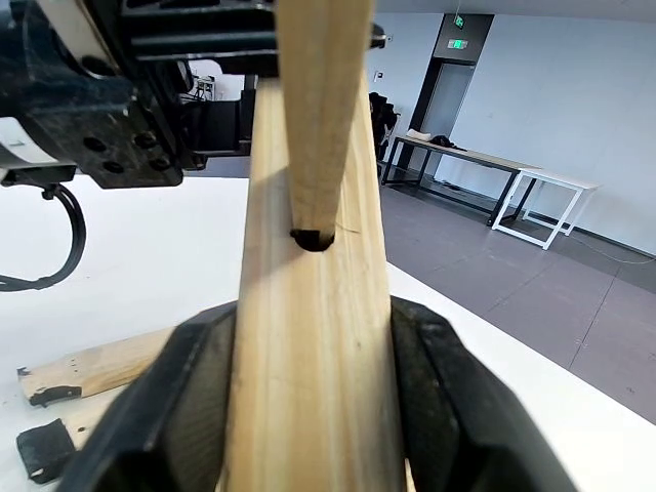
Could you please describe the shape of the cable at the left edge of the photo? The cable bends round in a curved loop.
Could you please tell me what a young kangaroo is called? A joey
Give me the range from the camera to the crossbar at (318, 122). approx. 5.5 cm
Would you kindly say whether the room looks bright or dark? Bright and well lit
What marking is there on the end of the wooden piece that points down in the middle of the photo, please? Its lower end has a black tip.
